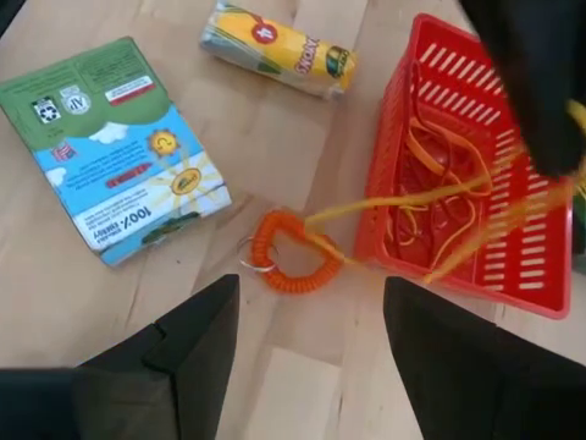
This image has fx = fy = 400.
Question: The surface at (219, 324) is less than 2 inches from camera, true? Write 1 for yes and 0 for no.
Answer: 0

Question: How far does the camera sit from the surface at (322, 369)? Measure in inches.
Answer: 8.7

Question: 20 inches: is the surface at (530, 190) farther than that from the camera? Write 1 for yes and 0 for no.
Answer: 0

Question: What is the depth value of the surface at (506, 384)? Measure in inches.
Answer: 2.3

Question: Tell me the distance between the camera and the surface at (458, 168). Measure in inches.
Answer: 10.9

